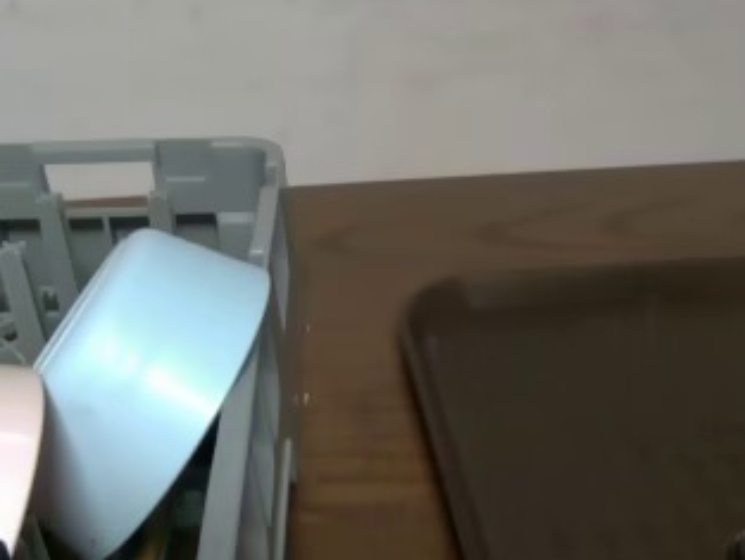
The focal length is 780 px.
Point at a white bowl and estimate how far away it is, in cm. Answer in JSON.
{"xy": [136, 365], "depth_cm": 22.8}
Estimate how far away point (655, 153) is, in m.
0.637
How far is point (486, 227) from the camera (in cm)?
54.6
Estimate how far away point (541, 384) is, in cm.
39.0
